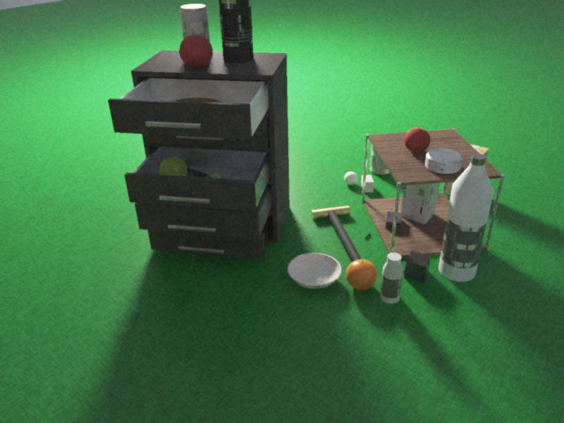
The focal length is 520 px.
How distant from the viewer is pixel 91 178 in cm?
175.2

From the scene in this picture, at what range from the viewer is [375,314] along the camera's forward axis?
45.39 inches

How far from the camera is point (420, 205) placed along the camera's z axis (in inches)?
56.30

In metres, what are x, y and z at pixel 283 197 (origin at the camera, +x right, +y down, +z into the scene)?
(0.003, -0.038, 1.428)

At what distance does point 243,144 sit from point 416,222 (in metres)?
0.55

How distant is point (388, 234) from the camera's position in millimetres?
1410

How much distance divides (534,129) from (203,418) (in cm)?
172.3

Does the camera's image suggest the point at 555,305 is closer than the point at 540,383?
No

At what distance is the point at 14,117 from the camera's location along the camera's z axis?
2.27m

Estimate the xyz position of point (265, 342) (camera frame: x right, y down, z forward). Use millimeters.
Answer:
(-35, 276, 1089)

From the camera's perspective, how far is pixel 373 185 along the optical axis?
1611 mm

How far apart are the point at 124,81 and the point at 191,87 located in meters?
1.60

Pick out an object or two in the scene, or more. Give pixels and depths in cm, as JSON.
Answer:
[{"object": "block", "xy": [390, 220], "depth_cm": 143.0}, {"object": "bottle", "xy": [466, 222], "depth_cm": 116.0}, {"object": "can", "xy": [443, 161], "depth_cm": 122.9}, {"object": "ball", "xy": [350, 178], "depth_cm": 164.4}]

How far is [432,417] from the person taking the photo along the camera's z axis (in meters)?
0.92

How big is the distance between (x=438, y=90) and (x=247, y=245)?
61.61 inches

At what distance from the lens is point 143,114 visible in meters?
1.09

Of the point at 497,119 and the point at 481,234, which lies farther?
the point at 497,119

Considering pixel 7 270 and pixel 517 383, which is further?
pixel 7 270
